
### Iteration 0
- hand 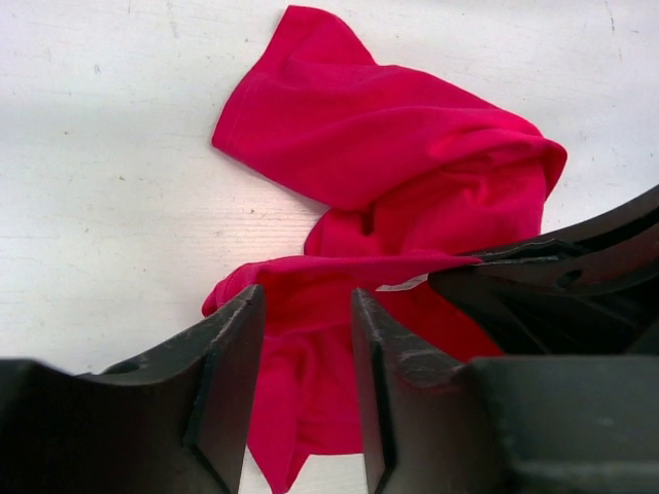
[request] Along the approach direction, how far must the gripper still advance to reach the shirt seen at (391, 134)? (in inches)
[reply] 5.6 inches

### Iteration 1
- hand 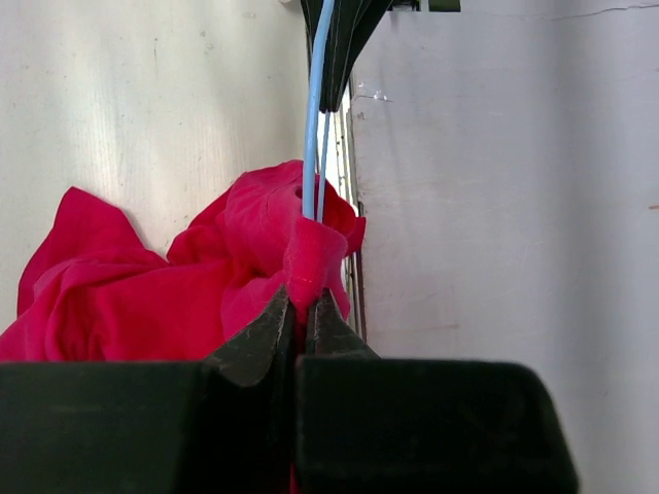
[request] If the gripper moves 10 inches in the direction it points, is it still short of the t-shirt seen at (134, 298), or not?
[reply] Nope

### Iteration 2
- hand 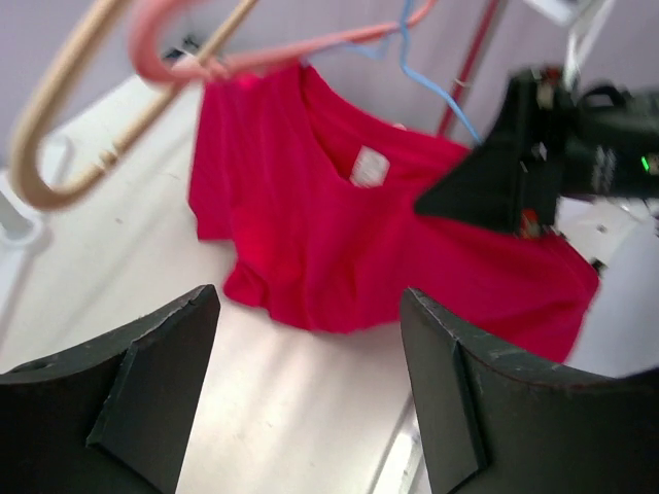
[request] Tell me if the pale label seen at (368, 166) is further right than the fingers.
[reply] Yep
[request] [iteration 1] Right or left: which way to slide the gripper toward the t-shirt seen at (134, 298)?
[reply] Left
